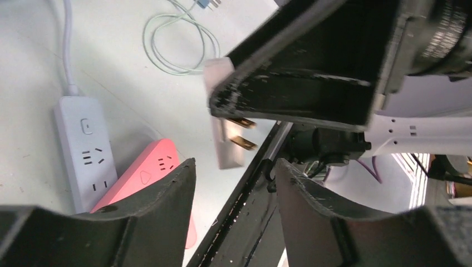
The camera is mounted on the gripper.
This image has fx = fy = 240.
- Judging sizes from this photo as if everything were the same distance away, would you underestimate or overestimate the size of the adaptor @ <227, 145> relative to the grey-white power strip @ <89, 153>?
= overestimate
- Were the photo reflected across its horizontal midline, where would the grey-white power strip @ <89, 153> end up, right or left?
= left
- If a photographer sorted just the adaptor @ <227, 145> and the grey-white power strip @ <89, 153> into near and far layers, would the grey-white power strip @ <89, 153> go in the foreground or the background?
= the background
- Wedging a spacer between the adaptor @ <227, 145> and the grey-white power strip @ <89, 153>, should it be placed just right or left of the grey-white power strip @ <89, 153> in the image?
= right
